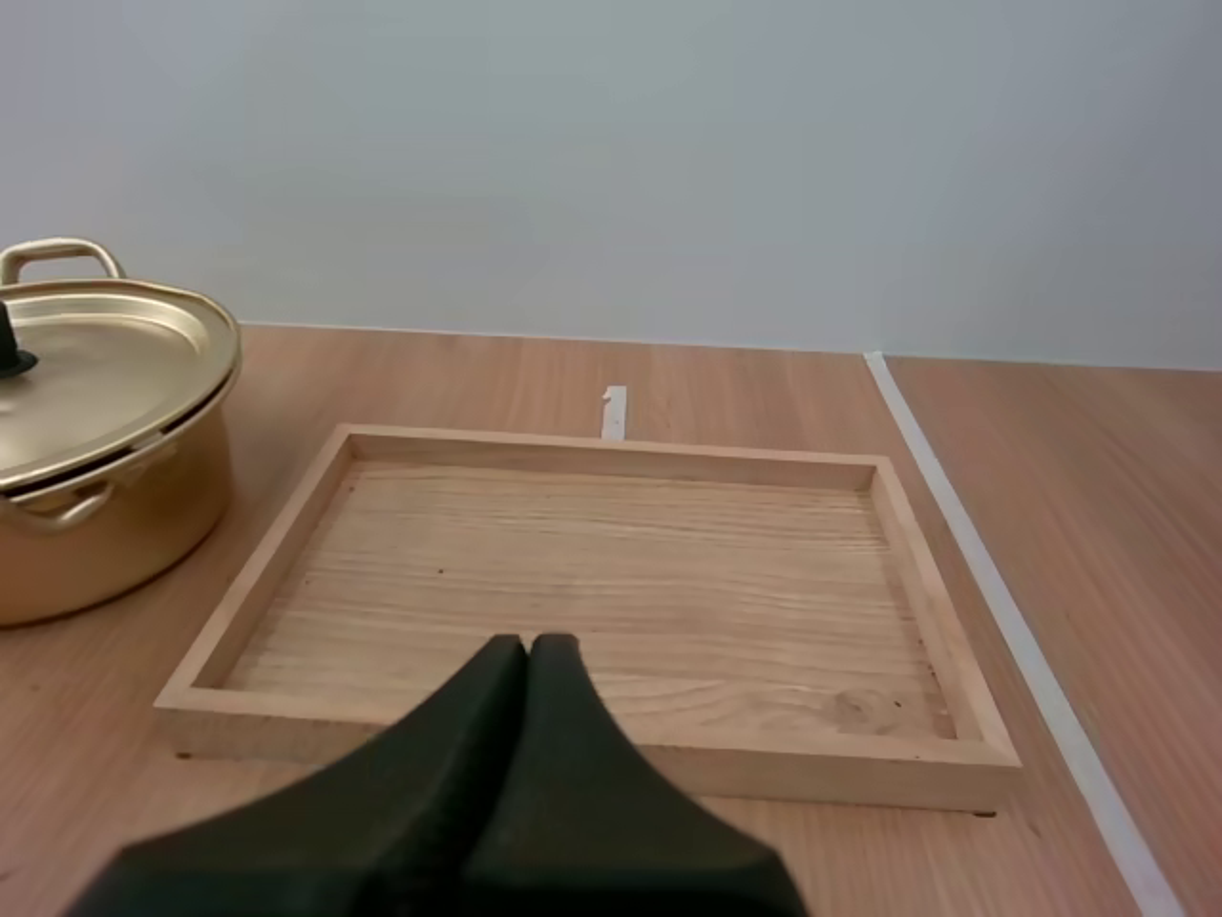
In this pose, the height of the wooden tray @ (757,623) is 24 mm.
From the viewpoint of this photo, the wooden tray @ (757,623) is 277 mm away.
